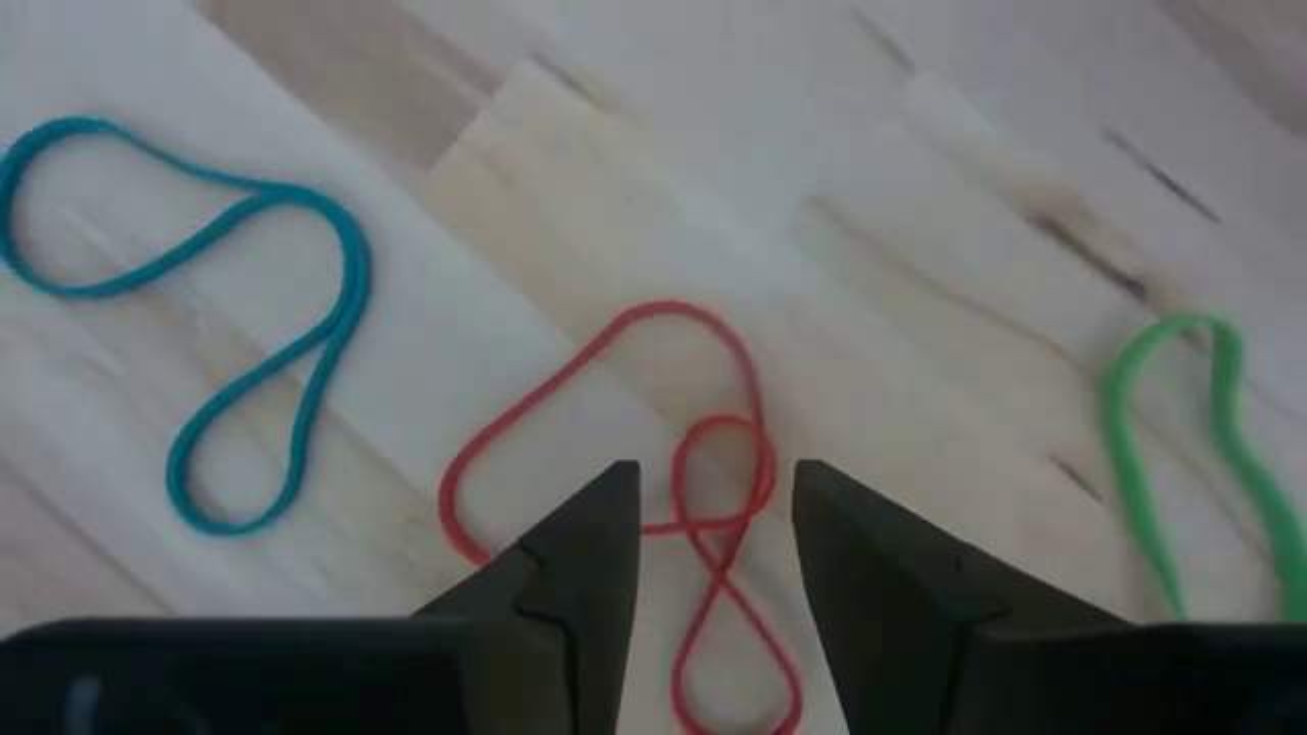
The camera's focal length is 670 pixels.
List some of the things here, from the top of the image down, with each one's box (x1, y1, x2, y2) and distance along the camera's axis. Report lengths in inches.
1. teal rubber band: [0, 116, 372, 537], 5.3 in
2. red rubber band: [437, 300, 803, 735], 5.2 in
3. teal rubber band: [1101, 312, 1307, 623], 5.1 in

